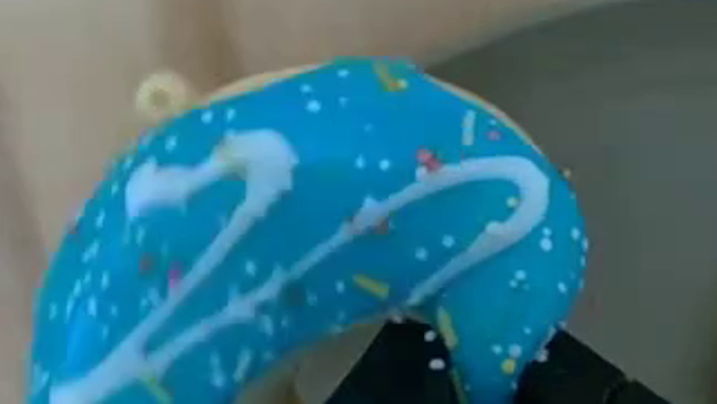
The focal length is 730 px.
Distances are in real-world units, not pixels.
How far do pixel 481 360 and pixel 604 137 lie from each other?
5.1 centimetres

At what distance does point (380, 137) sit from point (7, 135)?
0.278ft

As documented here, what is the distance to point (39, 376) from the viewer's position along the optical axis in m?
0.092

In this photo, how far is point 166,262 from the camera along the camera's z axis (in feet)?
0.278

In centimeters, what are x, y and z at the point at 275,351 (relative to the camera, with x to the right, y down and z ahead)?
(-1.0, 1.8, 8.5)

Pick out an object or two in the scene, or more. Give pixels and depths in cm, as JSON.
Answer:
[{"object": "larger blue-iced donut", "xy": [311, 244], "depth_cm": 8.2}]

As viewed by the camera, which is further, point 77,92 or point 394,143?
point 77,92

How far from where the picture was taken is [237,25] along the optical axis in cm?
12.0

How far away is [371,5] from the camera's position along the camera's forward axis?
115mm

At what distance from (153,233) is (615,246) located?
2.97 inches

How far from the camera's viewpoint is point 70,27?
0.409ft

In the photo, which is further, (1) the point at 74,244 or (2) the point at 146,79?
(2) the point at 146,79

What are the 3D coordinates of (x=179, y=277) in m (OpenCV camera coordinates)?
(-0.021, 0.009, 0.085)

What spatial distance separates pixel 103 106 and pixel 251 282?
61 millimetres

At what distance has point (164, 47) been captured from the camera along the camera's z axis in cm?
12.3

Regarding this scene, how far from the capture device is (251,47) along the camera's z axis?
0.396ft

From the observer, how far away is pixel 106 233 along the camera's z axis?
3.44 inches
